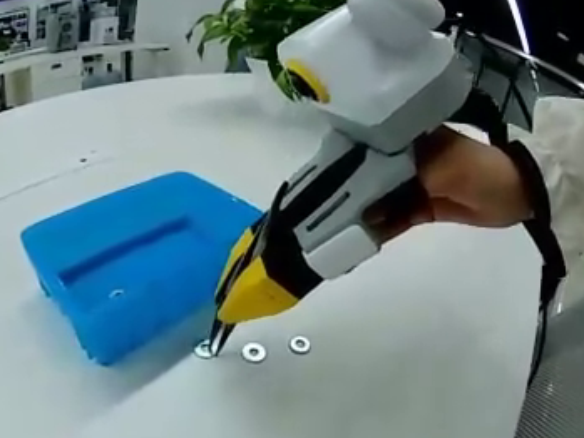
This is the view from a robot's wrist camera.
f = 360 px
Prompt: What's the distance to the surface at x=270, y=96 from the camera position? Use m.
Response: 0.729 meters

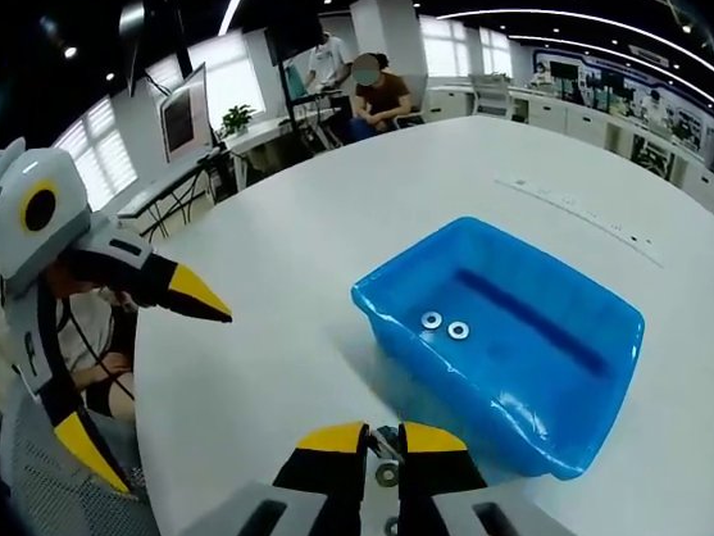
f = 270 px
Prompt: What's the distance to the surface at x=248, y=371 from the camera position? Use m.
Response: 0.203 meters

